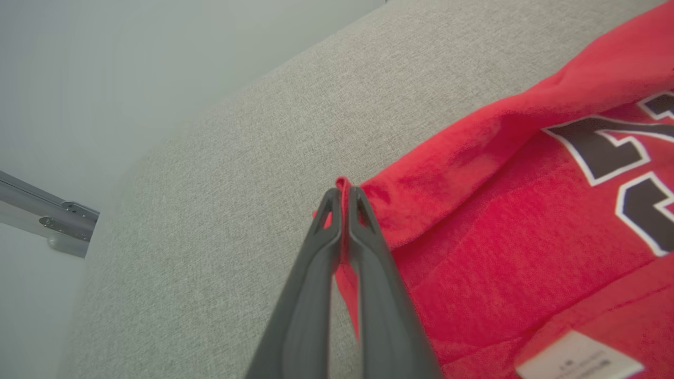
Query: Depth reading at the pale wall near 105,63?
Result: The pale wall near 105,63 sits about 487 mm away.
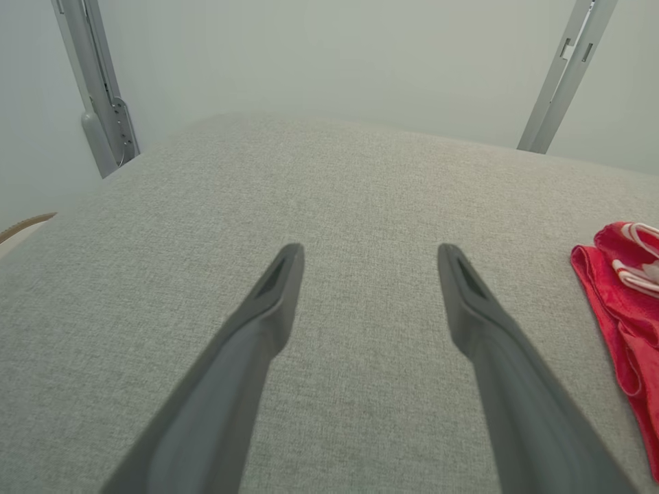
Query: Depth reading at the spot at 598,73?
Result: The spot at 598,73 sits about 620 mm away.
